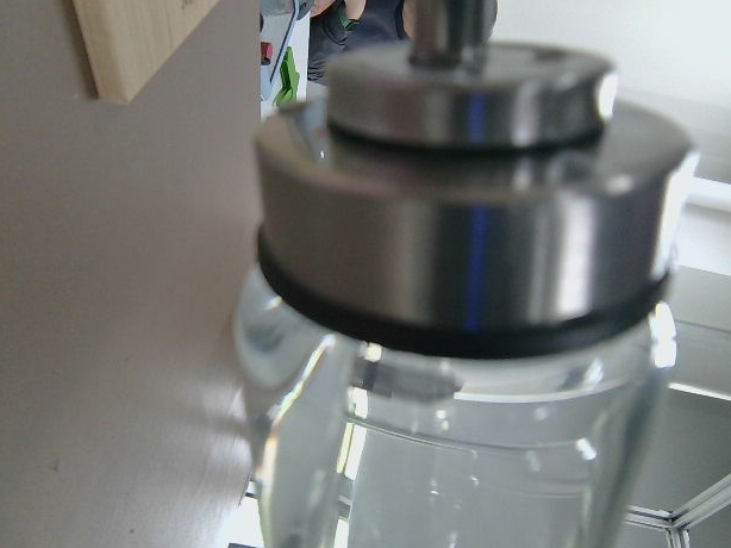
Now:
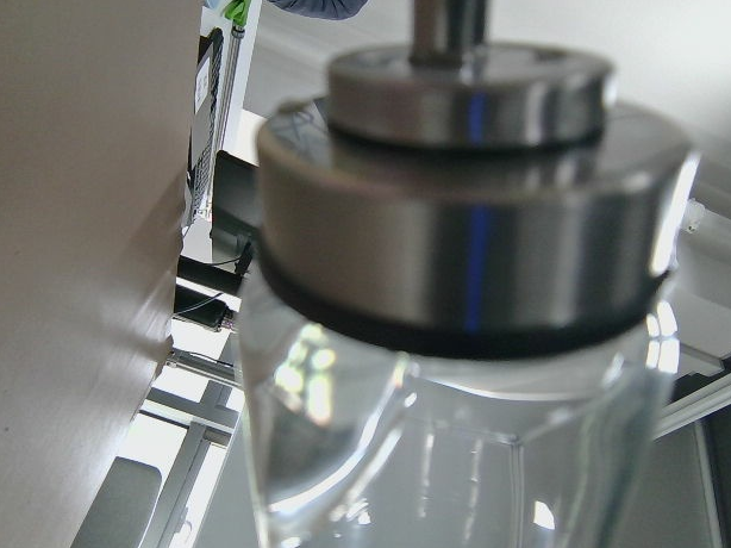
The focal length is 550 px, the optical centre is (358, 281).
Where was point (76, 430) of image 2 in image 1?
[192, 523]
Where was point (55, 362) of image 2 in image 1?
[168, 458]
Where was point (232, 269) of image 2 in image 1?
hidden
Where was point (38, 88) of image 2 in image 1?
[132, 204]
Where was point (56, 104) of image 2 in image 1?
[148, 215]
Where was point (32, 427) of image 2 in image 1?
[154, 525]
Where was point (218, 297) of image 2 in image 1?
hidden
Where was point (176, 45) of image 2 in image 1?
[242, 141]
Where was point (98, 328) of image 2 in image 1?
[201, 418]
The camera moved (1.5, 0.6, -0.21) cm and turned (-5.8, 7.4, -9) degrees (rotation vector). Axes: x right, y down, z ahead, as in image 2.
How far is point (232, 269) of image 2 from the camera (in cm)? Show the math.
Same point in image 1: hidden, so can't triangulate
Depth by eye ≈ 103.8 cm
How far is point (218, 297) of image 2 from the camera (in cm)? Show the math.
Same point in image 1: hidden, so can't triangulate
Depth by eye ≈ 114.2 cm
